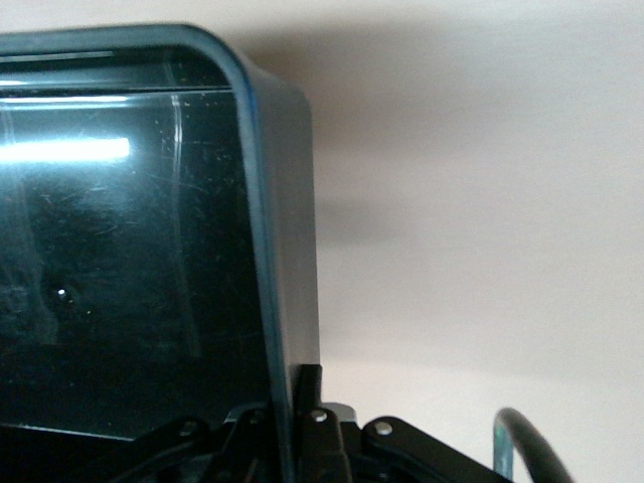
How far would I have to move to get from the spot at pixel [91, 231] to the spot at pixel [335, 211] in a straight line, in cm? Best guess: 15.3cm.
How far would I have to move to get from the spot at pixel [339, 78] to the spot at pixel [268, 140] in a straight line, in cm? Best guess: 15.8cm.
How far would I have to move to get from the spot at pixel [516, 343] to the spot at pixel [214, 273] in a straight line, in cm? Best guess: 24.1cm.
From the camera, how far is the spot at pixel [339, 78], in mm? Its depth is about 232mm.
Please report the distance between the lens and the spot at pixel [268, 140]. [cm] 9.4cm.
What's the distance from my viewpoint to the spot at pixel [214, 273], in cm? Roughly 21.3cm.
